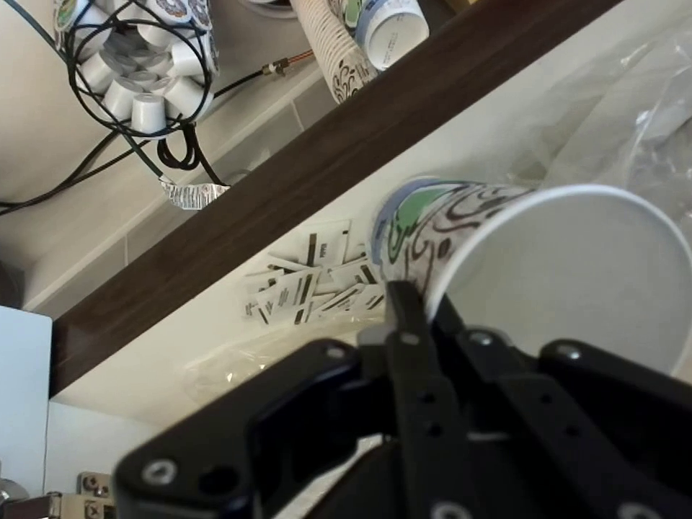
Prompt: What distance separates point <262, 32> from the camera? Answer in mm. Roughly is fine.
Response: ~852 millimeters

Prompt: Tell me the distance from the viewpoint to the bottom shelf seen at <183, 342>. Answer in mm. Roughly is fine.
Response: ~309 millimeters

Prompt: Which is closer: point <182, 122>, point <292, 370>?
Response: Point <292, 370>

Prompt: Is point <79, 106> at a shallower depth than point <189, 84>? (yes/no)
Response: No

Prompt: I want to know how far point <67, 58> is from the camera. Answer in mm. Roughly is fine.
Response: ~588 millimeters

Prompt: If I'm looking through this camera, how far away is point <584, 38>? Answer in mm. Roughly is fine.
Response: ~227 millimeters

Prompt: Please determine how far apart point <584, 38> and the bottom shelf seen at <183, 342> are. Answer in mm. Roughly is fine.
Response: ~255 millimeters

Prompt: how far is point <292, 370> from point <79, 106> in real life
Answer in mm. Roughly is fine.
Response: ~896 millimeters

